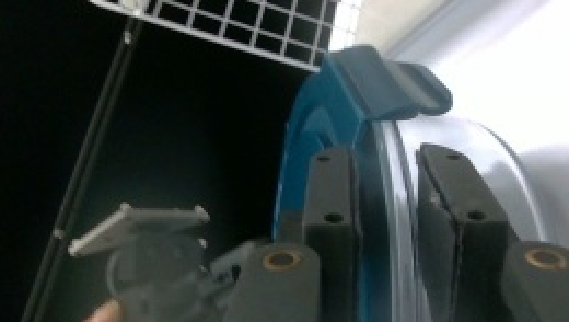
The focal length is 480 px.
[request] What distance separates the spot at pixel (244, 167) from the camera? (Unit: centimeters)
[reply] 133.0 cm
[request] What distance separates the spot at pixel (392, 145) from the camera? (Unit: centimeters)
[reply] 10.0 cm
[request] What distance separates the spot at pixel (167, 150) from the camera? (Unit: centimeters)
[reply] 131.0 cm
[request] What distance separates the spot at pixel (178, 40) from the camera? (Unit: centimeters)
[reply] 137.2 cm
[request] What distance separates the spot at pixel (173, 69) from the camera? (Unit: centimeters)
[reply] 135.3 cm
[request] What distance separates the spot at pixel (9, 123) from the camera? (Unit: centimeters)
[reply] 126.3 cm
